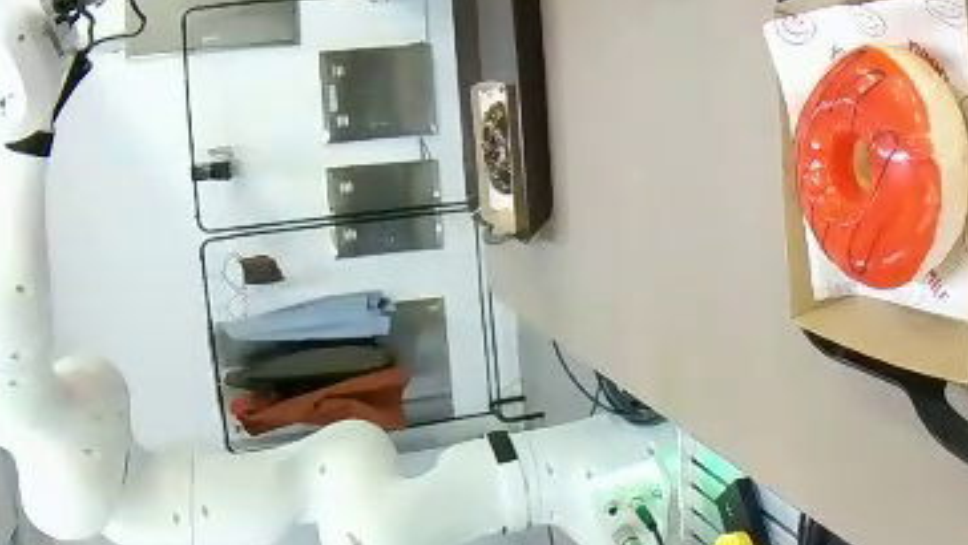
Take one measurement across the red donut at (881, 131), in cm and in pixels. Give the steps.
True span ~ 9.1 cm
Opposite edges: (882, 49), (882, 288)
Span in the image = 288 - 49 = 239 px
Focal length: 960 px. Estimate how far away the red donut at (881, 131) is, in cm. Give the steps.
Distance from the camera = focal length * true span / span in the image = 960 * 9.1 / 239 = 36.6 cm
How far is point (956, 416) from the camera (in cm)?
33.6
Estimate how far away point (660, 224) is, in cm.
65.3
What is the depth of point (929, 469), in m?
0.40
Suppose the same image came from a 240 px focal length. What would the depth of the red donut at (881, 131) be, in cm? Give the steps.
Distance from the camera = focal length * true span / span in the image = 240 * 9.1 / 239 = 9.1 cm
